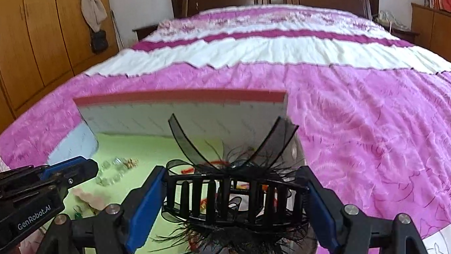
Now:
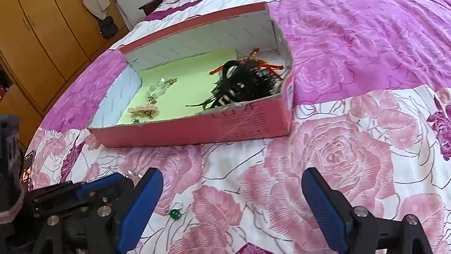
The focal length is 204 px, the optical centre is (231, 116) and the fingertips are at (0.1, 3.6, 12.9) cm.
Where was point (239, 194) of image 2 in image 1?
out of view
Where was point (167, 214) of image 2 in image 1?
out of view
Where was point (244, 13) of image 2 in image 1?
[247, 101]
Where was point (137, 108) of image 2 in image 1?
[82, 195]
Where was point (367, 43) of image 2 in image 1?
[398, 159]
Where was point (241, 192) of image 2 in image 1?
out of view
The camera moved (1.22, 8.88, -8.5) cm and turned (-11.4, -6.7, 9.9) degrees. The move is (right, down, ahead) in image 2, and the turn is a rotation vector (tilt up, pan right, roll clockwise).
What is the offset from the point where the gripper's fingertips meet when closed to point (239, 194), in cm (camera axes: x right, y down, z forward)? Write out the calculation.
In image 1: out of view, so can't triangulate
Depth ≈ 16.1 cm
Right of the camera ≈ 0.6 cm
Down from the camera ≈ 6.5 cm
Offset = (right, down, depth) - fingertips = (0.6, 6.5, 16.1) - (0.1, 3.6, 12.9) = (0.5, 2.9, 3.2) cm
Between the fingers? no
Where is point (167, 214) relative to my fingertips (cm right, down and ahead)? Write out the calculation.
In image 1: out of view, so can't triangulate
Depth ≈ 16.8 cm
Right of the camera ≈ -5.9 cm
Down from the camera ≈ 9.2 cm
Offset = (right, down, depth) - fingertips = (-5.9, 9.2, 16.8) - (0.1, 3.6, 12.9) = (-6.0, 5.6, 3.9) cm
Between the fingers? no
